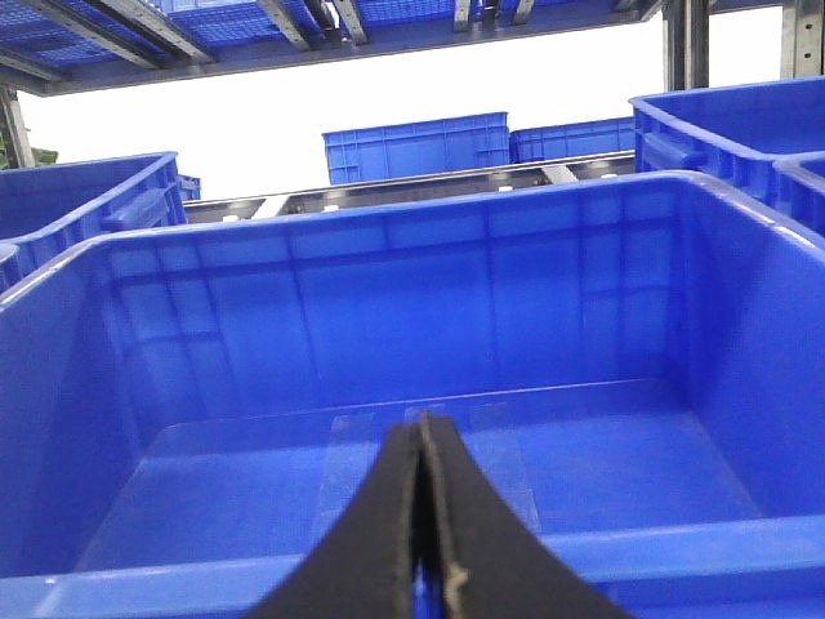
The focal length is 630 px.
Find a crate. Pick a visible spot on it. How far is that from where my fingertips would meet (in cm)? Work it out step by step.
Where the fingertips would meet: at (421, 467), depth ≈ 11.7 cm
Crate: at (465, 142), depth ≈ 130.6 cm
Forward = object depth - fingertip depth = 130.6 - 11.7 = 118.9 cm
Right of the fingertips ≈ 10.0 cm
Down from the fingertips ≈ -34.9 cm
Distance = √(forward² + right² + down²) = √(118.9² + 10.0² + (-34.9)²) = 124.3 cm
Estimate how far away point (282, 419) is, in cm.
47.8
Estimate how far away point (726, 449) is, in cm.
38.6
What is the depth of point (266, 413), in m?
0.484
